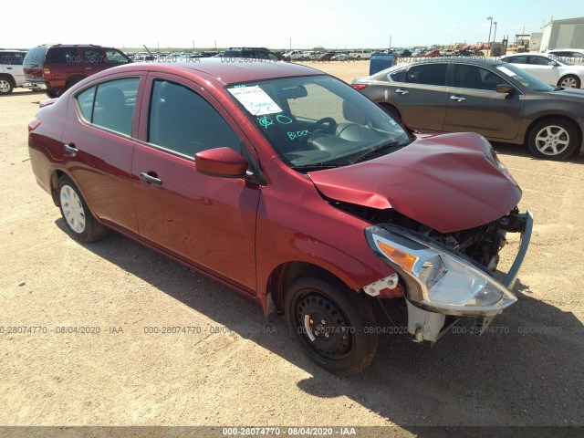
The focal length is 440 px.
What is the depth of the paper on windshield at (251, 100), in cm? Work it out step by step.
Opposite edges: (227, 89), (282, 111)
Actual span ≈ 38.8 cm
Span in pixels = √((282 - 227)² + (111 - 89)²) = 59 px
Distance from the camera = focal length · actual span / span in pixels = 440 · 38.8 / 59 = 289.4 cm
